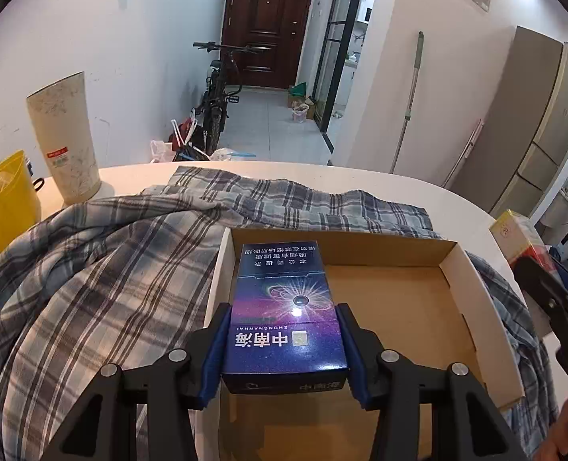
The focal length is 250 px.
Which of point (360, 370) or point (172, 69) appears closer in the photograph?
point (360, 370)

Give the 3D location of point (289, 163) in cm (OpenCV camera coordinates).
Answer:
(0.9, -10.2, 36.5)

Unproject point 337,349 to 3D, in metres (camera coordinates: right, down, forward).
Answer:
(0.021, 0.046, 0.085)

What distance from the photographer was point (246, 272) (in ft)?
0.425

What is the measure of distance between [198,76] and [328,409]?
112.12 inches

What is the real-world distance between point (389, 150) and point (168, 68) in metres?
1.636

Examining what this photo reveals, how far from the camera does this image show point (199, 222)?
0.238 meters

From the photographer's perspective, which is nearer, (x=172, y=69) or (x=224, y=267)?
(x=224, y=267)

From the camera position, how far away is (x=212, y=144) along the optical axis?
5.169 feet

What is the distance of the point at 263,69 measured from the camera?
320.9 cm

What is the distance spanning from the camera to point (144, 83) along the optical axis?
41.59 inches

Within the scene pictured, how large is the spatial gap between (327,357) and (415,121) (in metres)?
1.581

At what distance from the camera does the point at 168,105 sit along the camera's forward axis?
4.964ft

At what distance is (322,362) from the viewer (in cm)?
8.1

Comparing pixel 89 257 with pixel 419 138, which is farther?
pixel 419 138

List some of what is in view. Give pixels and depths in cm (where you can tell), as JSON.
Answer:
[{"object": "open shallow cardboard box", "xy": [479, 295], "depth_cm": 17.4}, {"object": "blue-grey plaid shirt", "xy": [84, 279], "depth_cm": 15.8}, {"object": "yellow plastic tub", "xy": [5, 203]}]

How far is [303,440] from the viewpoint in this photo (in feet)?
0.385

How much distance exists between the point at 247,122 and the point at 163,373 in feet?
8.414
